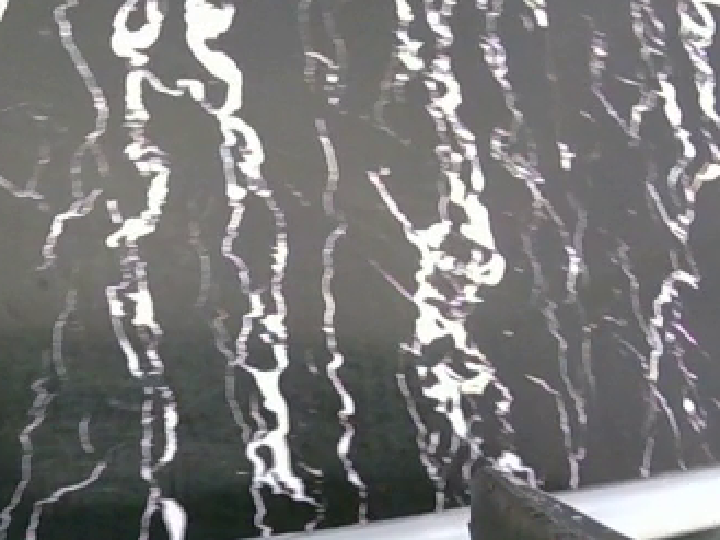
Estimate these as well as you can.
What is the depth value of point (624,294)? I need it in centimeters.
I'd say 52.7 cm.
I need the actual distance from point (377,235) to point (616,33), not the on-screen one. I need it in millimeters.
It's about 242 mm.
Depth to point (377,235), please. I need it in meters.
Around 0.461 m.
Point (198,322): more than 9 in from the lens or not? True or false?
true
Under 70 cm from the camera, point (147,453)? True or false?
true
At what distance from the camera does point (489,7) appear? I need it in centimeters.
Close to 55.1 cm.
